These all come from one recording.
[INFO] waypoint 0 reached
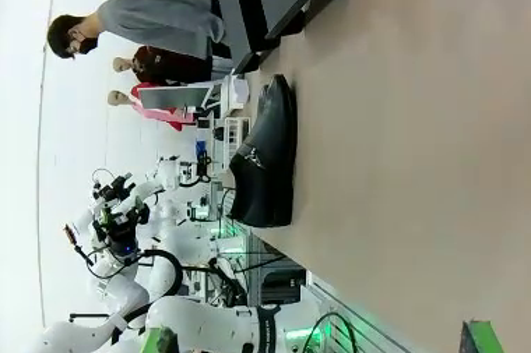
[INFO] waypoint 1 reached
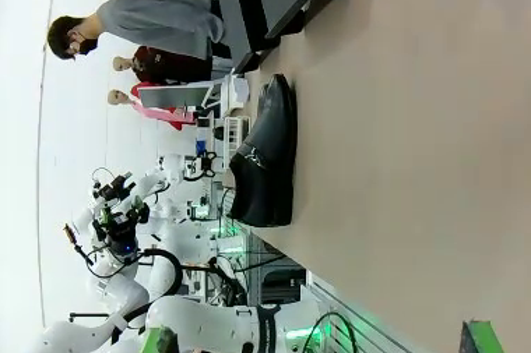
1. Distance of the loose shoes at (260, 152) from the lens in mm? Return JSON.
{"result_mm": 859}
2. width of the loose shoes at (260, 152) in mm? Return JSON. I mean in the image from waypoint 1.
{"result_mm": 98}
